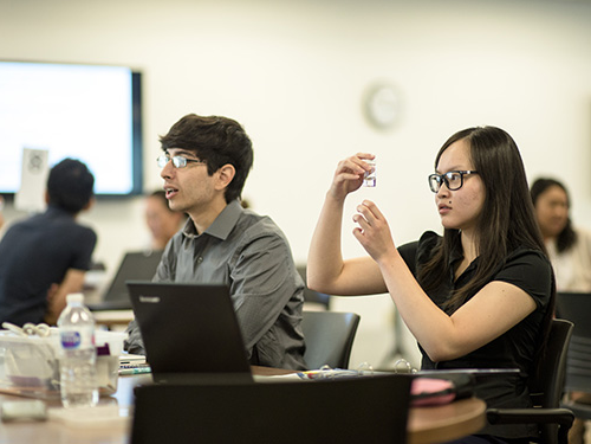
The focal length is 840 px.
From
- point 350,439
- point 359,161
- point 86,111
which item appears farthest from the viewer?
point 86,111

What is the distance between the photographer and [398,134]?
6.46 m

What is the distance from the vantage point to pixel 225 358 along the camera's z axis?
155cm

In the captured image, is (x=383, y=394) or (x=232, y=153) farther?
(x=232, y=153)

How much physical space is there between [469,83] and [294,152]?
5.11 feet

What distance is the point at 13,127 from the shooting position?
216 inches

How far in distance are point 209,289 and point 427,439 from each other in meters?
0.45

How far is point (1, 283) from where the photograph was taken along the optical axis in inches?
153

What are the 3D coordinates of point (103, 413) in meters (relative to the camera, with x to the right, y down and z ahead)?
(-0.34, 0.34, 1.49)

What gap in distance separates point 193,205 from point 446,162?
910 mm

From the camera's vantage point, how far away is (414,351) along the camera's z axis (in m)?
6.46

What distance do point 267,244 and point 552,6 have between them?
5123mm

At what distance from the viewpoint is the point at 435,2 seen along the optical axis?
6565 mm

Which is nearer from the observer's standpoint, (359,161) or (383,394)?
(383,394)

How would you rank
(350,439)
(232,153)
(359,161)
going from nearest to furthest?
1. (350,439)
2. (359,161)
3. (232,153)

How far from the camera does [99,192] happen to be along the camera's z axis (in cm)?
569

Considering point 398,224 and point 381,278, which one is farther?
point 398,224

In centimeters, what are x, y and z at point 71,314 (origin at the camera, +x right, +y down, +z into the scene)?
(-45, 18, 170)

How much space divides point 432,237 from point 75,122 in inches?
146

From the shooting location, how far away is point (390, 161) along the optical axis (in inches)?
253

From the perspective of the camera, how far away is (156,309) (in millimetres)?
1597

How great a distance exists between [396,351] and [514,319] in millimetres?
4327

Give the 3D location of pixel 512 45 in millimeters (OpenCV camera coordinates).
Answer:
(1743, -1415, 6775)
